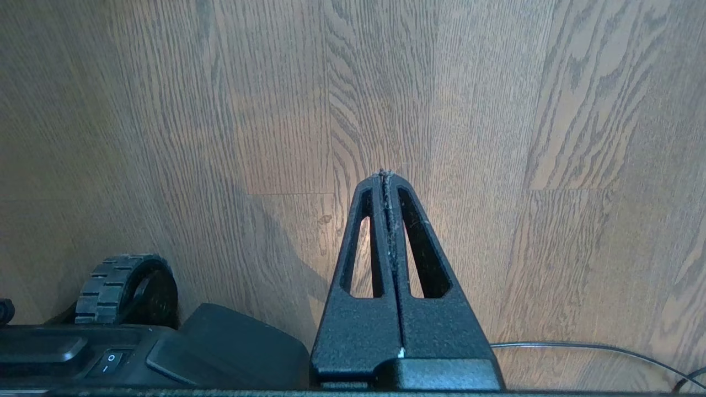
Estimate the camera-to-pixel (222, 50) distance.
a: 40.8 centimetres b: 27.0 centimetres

a

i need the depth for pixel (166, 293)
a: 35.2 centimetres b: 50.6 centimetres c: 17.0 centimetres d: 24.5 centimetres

b

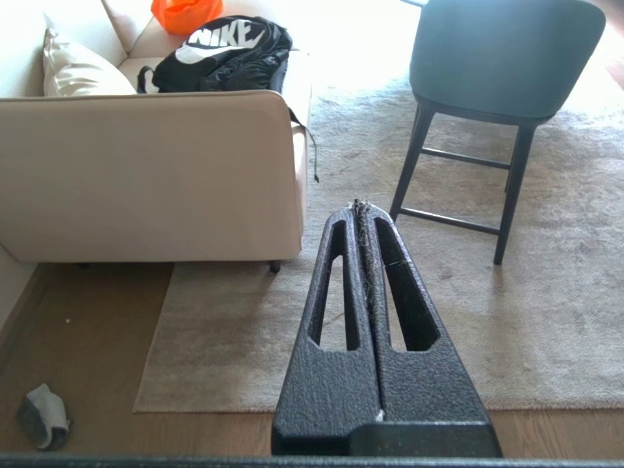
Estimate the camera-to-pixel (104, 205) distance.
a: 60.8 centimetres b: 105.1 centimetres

b

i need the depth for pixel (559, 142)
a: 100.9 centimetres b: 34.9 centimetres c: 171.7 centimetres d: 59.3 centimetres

c

